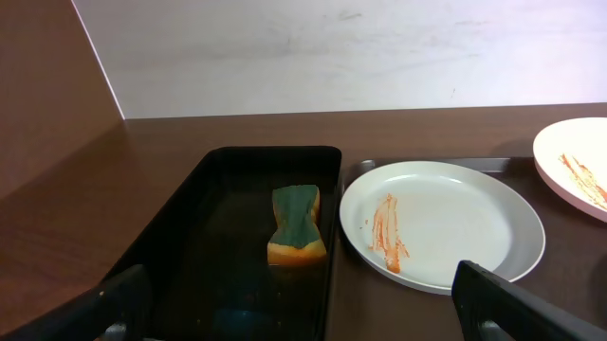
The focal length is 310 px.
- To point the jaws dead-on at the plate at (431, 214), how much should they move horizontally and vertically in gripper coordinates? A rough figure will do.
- Shift 14 centimeters right and 12 centimeters down.
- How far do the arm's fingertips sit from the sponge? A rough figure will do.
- The sponge is 19 centimeters away.
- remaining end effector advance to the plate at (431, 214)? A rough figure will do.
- 21 centimeters.
